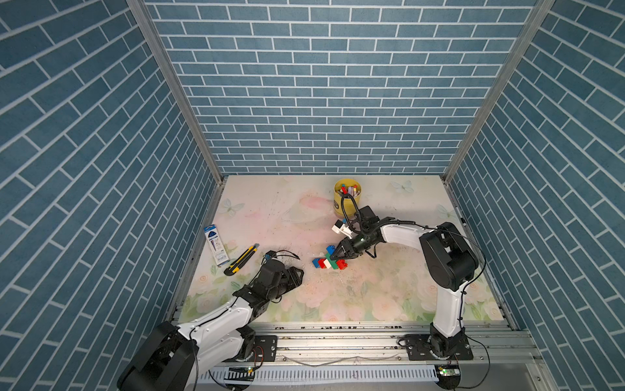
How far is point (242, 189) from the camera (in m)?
1.19
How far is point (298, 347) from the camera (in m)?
0.77
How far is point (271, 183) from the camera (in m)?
1.22
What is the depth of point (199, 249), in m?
1.00
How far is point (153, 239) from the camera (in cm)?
78.6
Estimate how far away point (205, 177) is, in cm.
114.0
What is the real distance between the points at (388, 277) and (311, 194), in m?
0.52
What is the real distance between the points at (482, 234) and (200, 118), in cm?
129.0
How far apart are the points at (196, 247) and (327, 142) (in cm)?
74.2
